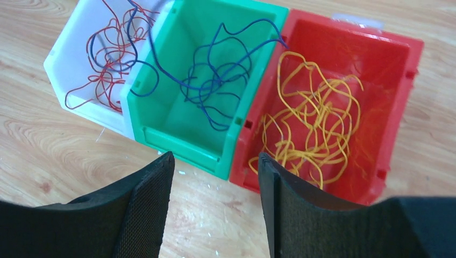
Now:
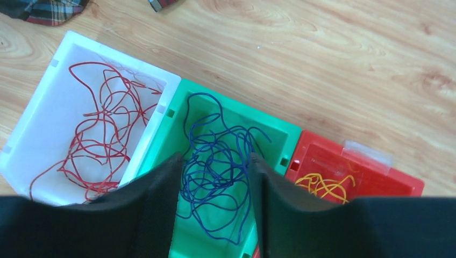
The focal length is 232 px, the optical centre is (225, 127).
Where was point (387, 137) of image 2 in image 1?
hidden
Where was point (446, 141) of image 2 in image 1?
out of view
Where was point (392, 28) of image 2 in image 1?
out of view
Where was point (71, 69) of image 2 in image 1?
out of view
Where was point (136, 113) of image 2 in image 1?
hidden
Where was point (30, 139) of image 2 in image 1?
[69, 48]
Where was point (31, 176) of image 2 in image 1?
[70, 85]
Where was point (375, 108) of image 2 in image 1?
[380, 17]
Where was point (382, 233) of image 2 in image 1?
on the gripper
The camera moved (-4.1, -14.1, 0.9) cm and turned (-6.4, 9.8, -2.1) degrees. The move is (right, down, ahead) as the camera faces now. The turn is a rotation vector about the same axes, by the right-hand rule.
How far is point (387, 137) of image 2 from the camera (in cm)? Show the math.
Same point in image 1: hidden, so can't triangulate
Depth ≈ 28.8 cm
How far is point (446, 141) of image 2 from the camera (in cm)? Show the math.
Same point in image 1: out of view, so can't triangulate
Depth ≈ 28.8 cm
